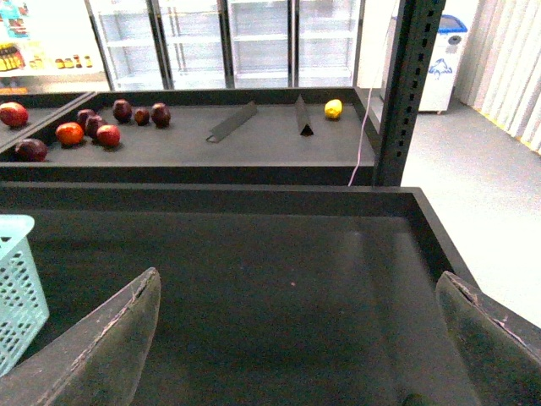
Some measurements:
- Distance from pixel x=396, y=173 to pixel x=212, y=127? Give it in cm. Leave out the unit.
= 77.2
- How much distance lies between pixel x=79, y=328 and pixel x=210, y=261, point to point? Give it in cm. Leave out the unit.
= 62.5
- How much farther than pixel x=210, y=261 is pixel x=212, y=127 from the camera? Give it in cm. Leave out the unit.
= 61.7
